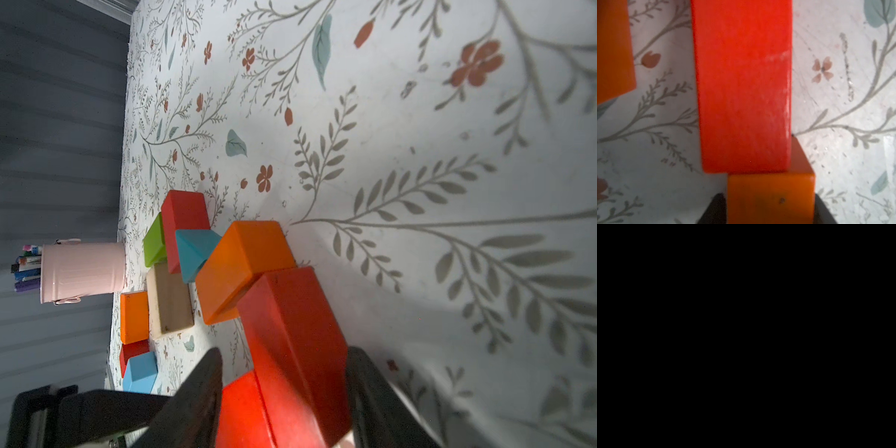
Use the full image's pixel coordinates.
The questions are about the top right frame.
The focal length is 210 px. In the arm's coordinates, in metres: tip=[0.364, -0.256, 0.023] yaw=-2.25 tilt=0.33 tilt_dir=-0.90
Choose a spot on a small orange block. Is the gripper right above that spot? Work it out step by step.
Small orange block: pixel (770, 222)
Where the gripper would land: (765, 203)
Gap right in the picture ≈ 0.000 m
Gap up in the picture ≈ 0.011 m (measured in the arm's xy plane; from this camera angle, the point appears below the landing spot)
Picture right, in the arm's axes = (cos(yaw), sin(yaw)) = (cos(-2.25), sin(-2.25)) = (-0.628, -0.778)
Picture up, in the arm's axes = (-sin(yaw), cos(yaw)) = (0.778, -0.628)
Move = gap right × picture right + gap up × picture up = 0.000 × (-0.628, -0.778) + 0.011 × (0.778, -0.628) = (0.009, -0.007) m
Goal = tip + move = (0.364, -0.256) + (0.009, -0.007) = (0.373, -0.263) m
Distance to move = √(0.009² + (-0.007)²) = 0.011 m
Lined up (within 0.02 m)? 0.011 < 0.02, so yes
